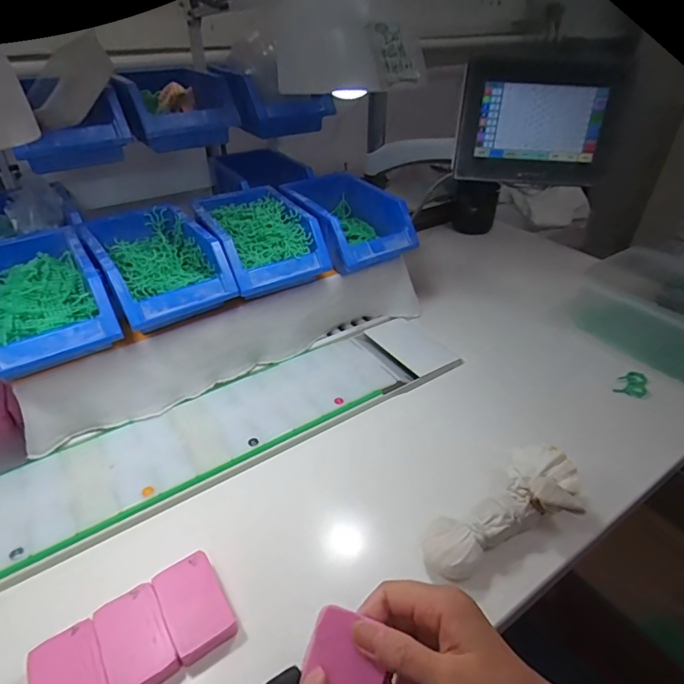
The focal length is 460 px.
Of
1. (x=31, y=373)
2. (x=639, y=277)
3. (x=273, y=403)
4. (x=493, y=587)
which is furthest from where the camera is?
(x=639, y=277)

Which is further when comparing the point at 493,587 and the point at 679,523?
the point at 679,523

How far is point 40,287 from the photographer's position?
1.577 feet

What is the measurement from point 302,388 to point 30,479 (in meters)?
0.30

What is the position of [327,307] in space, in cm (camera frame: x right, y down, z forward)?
(-2.0, -4.9, 65.2)

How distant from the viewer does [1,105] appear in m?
0.26

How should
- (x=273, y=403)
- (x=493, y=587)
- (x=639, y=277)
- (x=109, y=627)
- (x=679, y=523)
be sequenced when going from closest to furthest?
(x=109, y=627), (x=493, y=587), (x=273, y=403), (x=679, y=523), (x=639, y=277)

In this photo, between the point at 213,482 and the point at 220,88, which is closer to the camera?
the point at 213,482

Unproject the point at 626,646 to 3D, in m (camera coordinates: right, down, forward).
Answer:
(0.325, 0.348, 0.526)

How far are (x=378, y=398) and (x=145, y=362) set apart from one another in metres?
0.28

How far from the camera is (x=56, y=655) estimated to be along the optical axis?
339mm

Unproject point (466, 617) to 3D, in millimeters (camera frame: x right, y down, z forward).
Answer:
(73, 162, 271)

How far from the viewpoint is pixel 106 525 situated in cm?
43.4

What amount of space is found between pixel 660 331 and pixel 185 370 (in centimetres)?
60.7

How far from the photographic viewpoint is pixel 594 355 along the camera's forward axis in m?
0.67

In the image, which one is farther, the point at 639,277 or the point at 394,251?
the point at 639,277

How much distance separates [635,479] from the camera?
0.65 meters

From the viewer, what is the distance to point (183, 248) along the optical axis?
57.4 centimetres

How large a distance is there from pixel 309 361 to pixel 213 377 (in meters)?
0.13

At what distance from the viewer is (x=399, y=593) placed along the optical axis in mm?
289

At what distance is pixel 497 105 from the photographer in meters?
0.59

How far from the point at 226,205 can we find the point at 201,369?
234mm

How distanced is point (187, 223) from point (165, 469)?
291 mm
